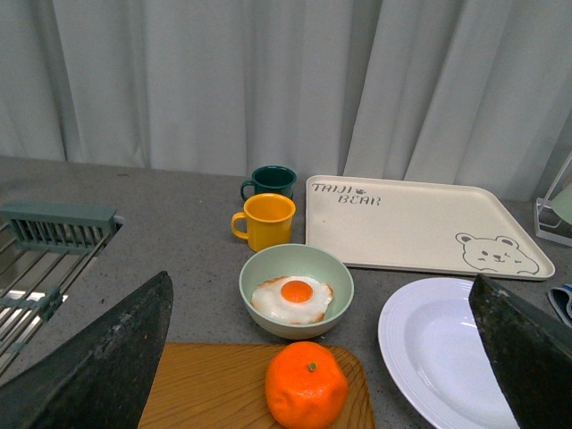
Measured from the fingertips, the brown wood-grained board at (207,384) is 11.9 inches away.
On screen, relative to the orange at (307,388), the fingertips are higher.
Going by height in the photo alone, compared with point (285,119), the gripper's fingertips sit lower.
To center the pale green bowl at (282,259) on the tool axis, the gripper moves 0.5 inches left and 8.5 inches down.
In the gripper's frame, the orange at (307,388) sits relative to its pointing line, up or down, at 8.0 inches down.
